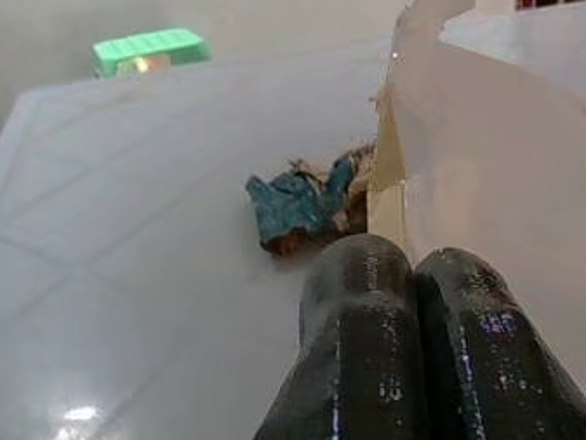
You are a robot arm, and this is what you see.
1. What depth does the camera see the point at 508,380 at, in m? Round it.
about 0.06 m
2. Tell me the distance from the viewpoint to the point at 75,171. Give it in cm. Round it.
about 61 cm
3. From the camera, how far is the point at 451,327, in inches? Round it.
about 3 in
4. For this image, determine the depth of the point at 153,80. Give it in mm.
about 895 mm
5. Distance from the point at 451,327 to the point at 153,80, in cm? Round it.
about 86 cm
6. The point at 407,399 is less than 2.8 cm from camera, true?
no
